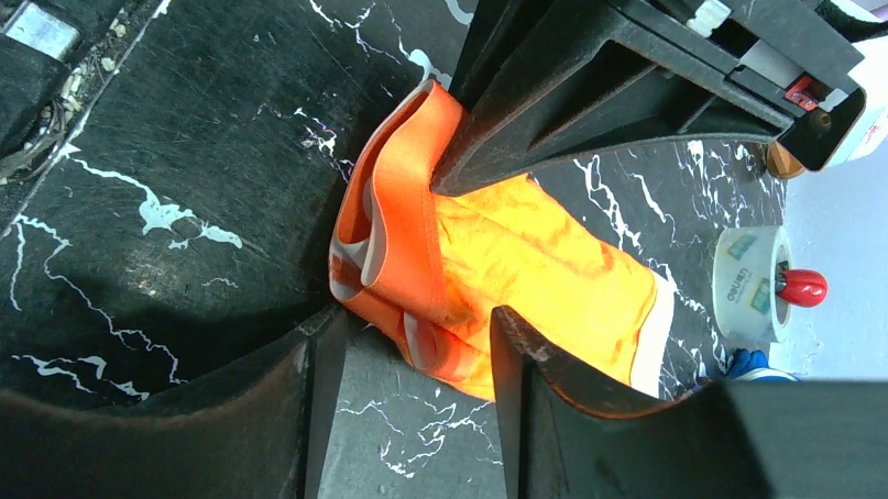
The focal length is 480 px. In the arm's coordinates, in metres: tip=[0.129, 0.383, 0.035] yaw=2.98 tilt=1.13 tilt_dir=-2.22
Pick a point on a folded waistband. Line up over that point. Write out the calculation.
Folded waistband: pixel (396, 242)
Going straight down, the gripper lands at: (414, 314)
Gap right in the picture ~ -0.014 m
Gap up in the picture ~ 0.021 m
Picture right, in the arm's axes = (cos(yaw), sin(yaw)) = (cos(2.98), sin(2.98)) = (-0.987, 0.161)
Picture up, in the arm's axes = (-sin(yaw), cos(yaw)) = (-0.161, -0.987)
Move = gap right * picture right + gap up * picture up = -0.014 * (-0.987, 0.161) + 0.021 * (-0.161, -0.987) = (0.010, -0.023) m
Target = tip + move = (0.129, 0.383) + (0.010, -0.023) = (0.139, 0.360) m
Distance to move = sqrt(0.010**2 + (-0.023)**2) = 0.025 m
Lined up to begin with (within 0.02 m)? 0.025 >= 0.02, so no
